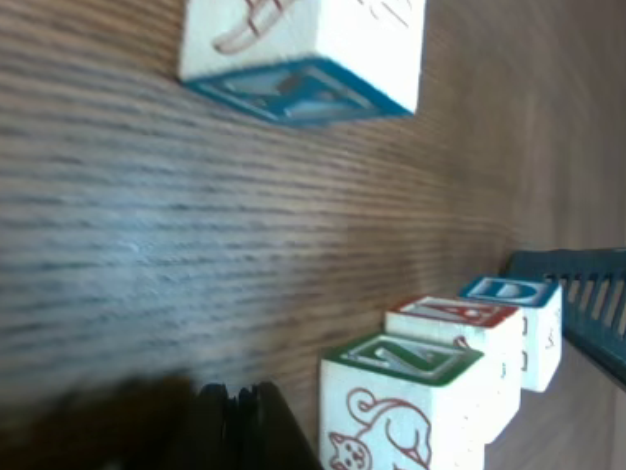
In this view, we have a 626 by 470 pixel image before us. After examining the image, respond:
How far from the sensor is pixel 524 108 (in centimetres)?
27.2

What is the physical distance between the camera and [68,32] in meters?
0.070

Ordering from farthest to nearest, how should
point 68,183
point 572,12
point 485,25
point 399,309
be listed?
point 572,12 > point 485,25 > point 399,309 > point 68,183

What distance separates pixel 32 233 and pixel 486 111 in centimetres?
19.6

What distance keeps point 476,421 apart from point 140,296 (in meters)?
0.087

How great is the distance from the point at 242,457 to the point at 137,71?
2.35 inches

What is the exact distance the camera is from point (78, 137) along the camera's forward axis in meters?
0.072

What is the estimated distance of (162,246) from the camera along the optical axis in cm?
8.6

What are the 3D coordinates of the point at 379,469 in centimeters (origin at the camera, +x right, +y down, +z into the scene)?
(1.4, 5.0, 11.8)

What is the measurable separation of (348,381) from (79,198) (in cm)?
7.4

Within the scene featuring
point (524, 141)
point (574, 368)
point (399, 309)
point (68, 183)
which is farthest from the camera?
point (574, 368)

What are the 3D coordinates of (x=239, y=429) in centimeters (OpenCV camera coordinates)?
(-1.2, 3.0, 8.4)

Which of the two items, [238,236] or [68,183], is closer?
[68,183]

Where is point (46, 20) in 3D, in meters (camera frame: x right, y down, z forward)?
(-0.036, -0.029, 0.067)

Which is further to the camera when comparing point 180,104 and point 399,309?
point 399,309

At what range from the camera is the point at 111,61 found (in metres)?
0.076

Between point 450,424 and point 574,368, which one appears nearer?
point 450,424

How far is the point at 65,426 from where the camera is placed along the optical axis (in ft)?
0.241

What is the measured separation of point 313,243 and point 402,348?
0.036 meters

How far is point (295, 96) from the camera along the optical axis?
90 mm

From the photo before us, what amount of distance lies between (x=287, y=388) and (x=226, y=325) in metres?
0.027

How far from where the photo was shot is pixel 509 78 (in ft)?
0.814

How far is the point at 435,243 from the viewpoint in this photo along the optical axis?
187mm
